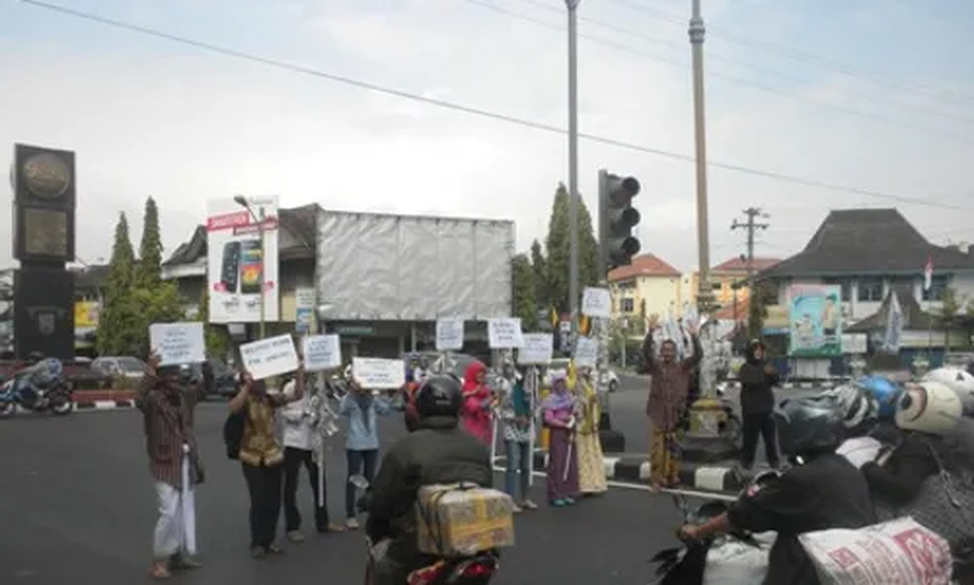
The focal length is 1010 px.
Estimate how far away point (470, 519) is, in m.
4.121
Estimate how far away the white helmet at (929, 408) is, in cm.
465.6
